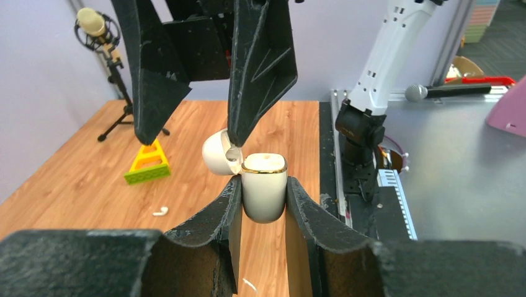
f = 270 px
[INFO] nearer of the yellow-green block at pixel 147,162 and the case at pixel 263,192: The case.
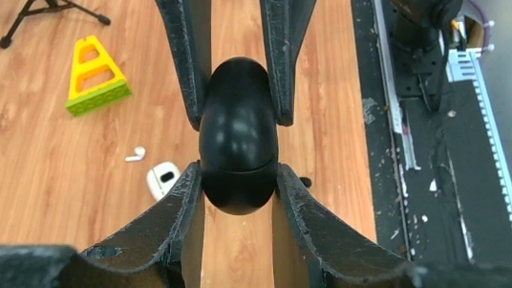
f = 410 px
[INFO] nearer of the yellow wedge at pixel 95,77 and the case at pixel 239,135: The case.
